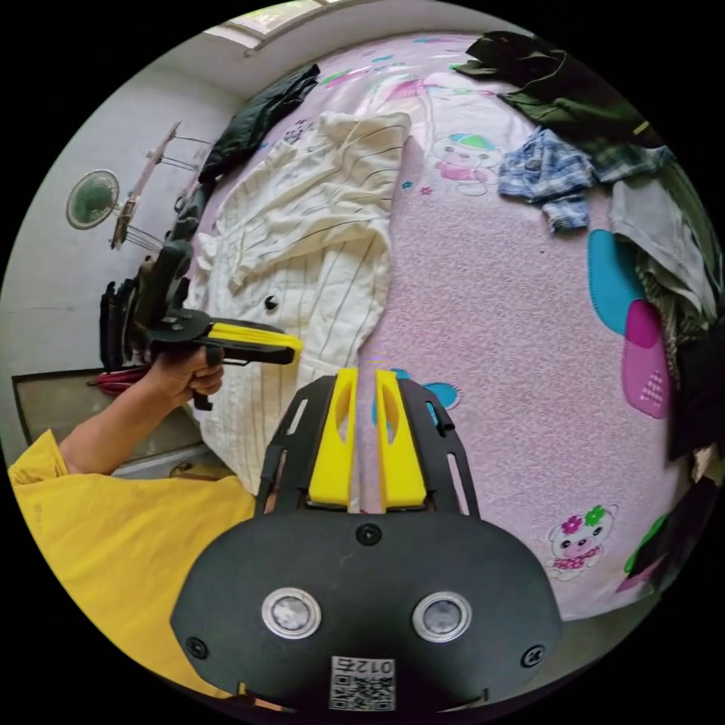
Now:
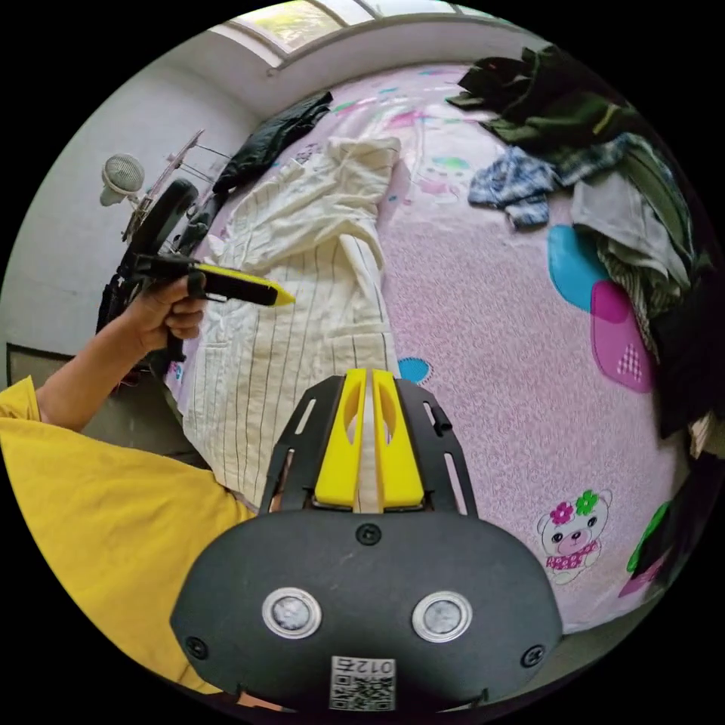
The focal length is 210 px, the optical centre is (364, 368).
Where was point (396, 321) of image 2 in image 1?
[421, 340]
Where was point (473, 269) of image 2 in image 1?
[508, 281]
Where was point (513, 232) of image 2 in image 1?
[552, 237]
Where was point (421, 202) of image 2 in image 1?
[441, 191]
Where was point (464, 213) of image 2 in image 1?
[494, 208]
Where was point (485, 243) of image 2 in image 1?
[520, 248]
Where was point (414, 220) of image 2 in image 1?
[436, 215]
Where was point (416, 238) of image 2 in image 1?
[440, 238]
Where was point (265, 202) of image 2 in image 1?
[255, 191]
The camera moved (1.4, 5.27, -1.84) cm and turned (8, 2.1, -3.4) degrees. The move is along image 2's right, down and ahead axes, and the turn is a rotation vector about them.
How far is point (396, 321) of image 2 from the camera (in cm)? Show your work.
Same point in image 1: (421, 340)
Lens distortion: small
With the camera's turn undone = (421, 340) rotated by (-8, -2.1, 3.4) degrees = (413, 373)
Parallax in y = 373 − 321 = 52 px
Pixels from centre = 373 − 368 = 5 px
Depth = (focal length × move down − pixels from centre × move ahead) / parallax = (210 × 5.27 − 5 × (-1.84)) / 52 = (1106.7 − (-9.2)) / 52 = 1115.9 / 52 = 21.5 cm
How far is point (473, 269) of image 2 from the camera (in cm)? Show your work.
Same point in image 1: (508, 281)
Lens distortion: too large to triangulate
Depth by eye ≈ 18.2 cm
